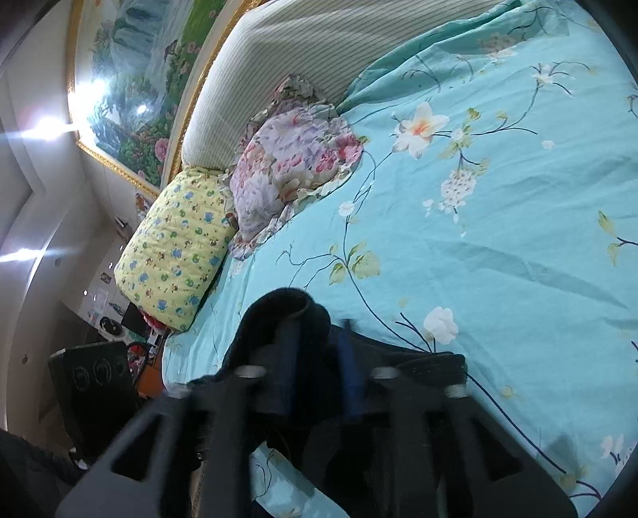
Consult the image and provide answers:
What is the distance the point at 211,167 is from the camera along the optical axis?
73.3cm

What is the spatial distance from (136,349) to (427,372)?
3.115 meters

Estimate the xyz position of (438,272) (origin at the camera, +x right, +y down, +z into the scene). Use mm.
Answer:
(99, 7, 183)

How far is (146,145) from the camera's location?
3.245 feet

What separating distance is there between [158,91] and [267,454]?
1232 mm

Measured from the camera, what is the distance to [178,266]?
26.09 inches

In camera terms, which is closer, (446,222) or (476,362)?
(476,362)

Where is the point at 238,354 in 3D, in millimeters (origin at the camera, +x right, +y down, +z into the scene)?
(-46, 52, 130)

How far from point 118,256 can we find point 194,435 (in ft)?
10.888

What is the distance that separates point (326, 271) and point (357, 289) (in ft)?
0.252

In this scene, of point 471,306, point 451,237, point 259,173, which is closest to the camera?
point 471,306

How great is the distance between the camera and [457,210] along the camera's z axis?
19.4cm

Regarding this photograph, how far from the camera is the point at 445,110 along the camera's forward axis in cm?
25.9

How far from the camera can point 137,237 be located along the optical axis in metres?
0.699

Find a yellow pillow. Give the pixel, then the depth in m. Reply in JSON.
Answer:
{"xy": [179, 247], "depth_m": 0.677}

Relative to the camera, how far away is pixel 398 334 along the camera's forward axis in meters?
0.187

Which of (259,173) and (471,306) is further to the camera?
(259,173)

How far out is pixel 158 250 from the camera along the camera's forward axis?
0.666 metres
